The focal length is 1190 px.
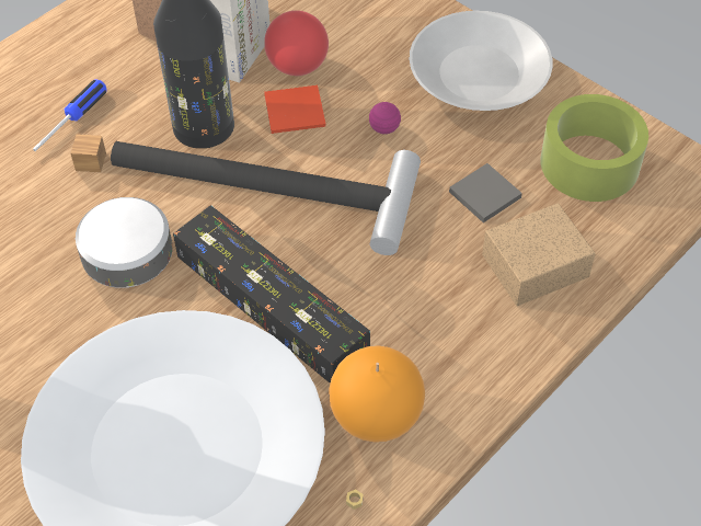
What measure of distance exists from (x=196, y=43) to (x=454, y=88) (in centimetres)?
29.1

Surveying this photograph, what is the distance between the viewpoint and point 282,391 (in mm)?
1011

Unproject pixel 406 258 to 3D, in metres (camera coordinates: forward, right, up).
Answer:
(1.112, 0.053, 0.005)

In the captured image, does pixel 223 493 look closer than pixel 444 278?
Yes

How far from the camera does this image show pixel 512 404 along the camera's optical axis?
1017mm

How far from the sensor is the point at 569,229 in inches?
42.61

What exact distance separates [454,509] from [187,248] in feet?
3.245

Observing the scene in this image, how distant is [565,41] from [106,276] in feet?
5.638

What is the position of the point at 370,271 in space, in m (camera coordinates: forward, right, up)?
(1.103, 0.019, -0.008)

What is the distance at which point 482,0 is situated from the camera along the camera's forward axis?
8.714 feet

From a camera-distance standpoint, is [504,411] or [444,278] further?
[444,278]

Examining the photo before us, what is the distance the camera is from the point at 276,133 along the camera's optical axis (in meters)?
1.208

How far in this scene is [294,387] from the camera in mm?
1008

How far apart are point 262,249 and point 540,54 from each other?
0.387 meters

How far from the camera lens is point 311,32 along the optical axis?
1.210 m

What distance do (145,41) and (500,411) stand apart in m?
0.576

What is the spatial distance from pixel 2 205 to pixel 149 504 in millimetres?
360

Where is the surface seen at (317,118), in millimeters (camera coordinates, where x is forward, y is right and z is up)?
(1213, -34, 146)

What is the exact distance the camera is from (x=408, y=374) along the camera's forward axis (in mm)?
959

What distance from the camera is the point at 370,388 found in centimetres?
94.6
